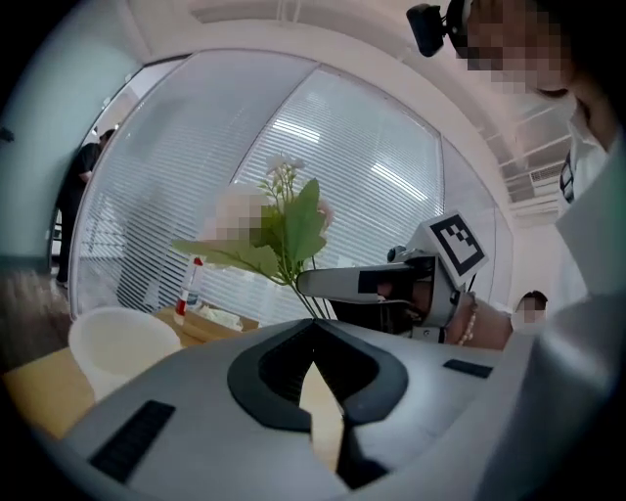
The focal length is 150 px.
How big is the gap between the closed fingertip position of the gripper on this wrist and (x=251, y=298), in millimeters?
490

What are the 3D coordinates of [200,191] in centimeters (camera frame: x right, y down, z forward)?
(-44.9, -23.4, 47.9)

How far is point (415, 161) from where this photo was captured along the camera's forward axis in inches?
28.24

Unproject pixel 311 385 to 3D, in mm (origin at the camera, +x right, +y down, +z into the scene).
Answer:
(-6, 410, 358)

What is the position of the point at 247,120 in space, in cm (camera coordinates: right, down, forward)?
(-30.2, -59.9, 52.0)

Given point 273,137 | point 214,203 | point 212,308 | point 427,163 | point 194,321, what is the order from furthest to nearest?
point 427,163
point 273,137
point 214,203
point 212,308
point 194,321

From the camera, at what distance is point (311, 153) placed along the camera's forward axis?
22.92 inches

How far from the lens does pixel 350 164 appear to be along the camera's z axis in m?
0.620

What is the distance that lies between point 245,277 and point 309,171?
0.495 m

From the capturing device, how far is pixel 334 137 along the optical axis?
0.609m

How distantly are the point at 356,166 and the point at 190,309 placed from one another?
33.73 inches

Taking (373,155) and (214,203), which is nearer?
(214,203)

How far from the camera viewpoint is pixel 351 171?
24.36 inches

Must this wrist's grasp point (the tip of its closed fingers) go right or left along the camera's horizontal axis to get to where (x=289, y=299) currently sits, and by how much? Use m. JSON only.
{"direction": "left", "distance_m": 0.101}

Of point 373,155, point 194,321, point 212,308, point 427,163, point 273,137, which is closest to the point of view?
point 194,321

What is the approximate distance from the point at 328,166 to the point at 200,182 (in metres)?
0.542

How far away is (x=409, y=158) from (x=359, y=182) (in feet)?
1.460

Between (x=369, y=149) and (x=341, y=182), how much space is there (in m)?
0.281

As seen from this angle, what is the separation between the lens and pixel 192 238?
47.1 centimetres

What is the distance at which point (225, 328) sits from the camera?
0.360 m

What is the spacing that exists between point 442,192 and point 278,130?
1043 mm

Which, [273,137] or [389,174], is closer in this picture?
[273,137]

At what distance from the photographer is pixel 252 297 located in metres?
0.519

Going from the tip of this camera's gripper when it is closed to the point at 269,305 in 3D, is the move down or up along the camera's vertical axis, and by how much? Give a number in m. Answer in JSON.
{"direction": "down", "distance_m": 0.157}

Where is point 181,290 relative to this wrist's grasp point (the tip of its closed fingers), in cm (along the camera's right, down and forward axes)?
(-41.7, 7.0, 25.1)

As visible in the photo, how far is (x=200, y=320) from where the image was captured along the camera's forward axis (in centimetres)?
34.3

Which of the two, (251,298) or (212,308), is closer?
(212,308)
